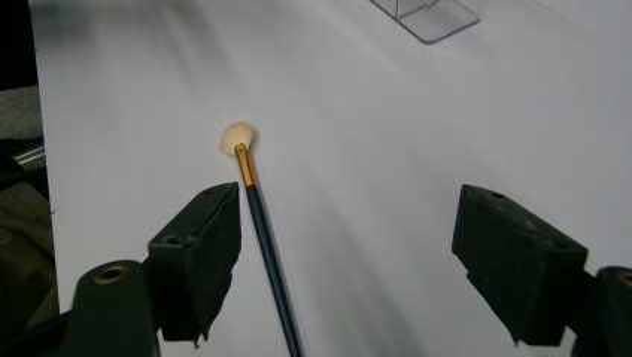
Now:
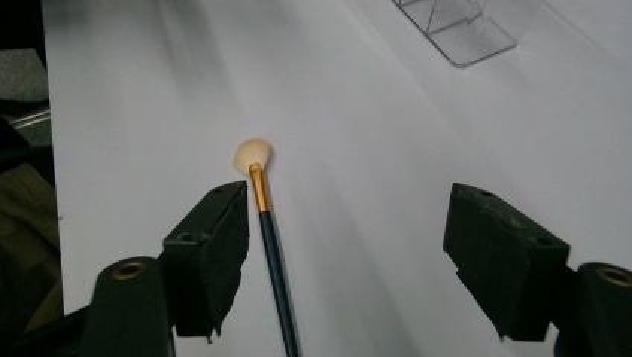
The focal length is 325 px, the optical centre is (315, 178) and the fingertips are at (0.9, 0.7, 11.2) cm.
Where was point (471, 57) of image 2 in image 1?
[439, 33]
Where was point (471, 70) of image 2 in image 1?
[440, 46]
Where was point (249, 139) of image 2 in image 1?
[235, 122]
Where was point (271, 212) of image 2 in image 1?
[258, 188]
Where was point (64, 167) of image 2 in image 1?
[57, 165]
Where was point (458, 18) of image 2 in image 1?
[423, 2]
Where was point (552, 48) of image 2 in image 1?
[514, 20]
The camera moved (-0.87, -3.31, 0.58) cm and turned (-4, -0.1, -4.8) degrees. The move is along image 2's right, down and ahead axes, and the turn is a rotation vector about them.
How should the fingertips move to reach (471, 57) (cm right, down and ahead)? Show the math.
Match in image 1: (439, 33)
Lens distortion: small
Corrected for the turn = (439, 33) rotated by (4, 0.1, 4.8) degrees = (457, 16)
Disparity in y = 16 − 57 = -41 px
Pixels from centre = 16 − 178 = -162 px
Depth = (focal length × move down − pixels from centre × move ahead) / disparity = (325 × (-3.31) − (-162) × 0.58) / (-41) = (-1075.75 − (-93.96)) / (-41) = -981.79 / (-41) = 23.9 cm
Right of the camera = (x − centre x) × depth / focal length = (471 − 315) × 23.9 / 325 = 11.5 cm
Down from the camera = (y − centre y) × depth / focal length = (57 − 178) × 23.9 / 325 = -8.9 cm
From the fingertips = (right, down, depth) − fingertips = (11.5, -8.9, 23.9) − (0.9, 0.7, 11.2) = (10.6, -9.6, 12.7) cm
Between the fingers? no
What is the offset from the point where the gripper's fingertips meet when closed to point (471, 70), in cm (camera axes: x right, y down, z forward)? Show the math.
Match in image 1: (440, 46)
Lens distortion: small
Corrected for the turn = (440, 46) rotated by (4, 0.1, 4.8) degrees = (456, 30)
Disparity in y = 30 − 70 = -40 px
Pixels from centre = 30 − 178 = -148 px
Depth = (focal length × move down − pixels from centre × move ahead) / disparity = (325 × (-3.31) − (-148) × 0.58) / (-40) = (-1075.75 − (-85.84)) / (-40) = -989.91 / (-40) = 24.7 cm
Right of the camera = (x − centre x) × depth / focal length = (471 − 315) × 24.7 / 325 = 11.9 cm
Down from the camera = (y − centre y) × depth / focal length = (70 − 178) × 24.7 / 325 = -8.2 cm
From the fingertips = (right, down, depth) − fingertips = (11.9, -8.2, 24.7) − (0.9, 0.7, 11.2) = (11.0, -8.9, 13.5) cm
Between the fingers? no
